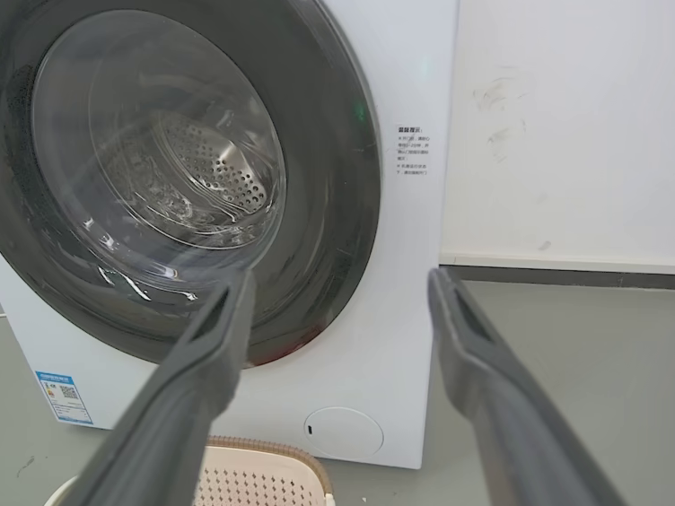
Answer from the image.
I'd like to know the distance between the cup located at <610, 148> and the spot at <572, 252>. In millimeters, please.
Cup not found

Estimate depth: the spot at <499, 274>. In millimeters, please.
1132mm

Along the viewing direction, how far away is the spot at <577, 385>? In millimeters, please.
824mm

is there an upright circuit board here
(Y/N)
N

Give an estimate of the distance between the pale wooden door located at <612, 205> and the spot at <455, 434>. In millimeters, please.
No pale wooden door in view

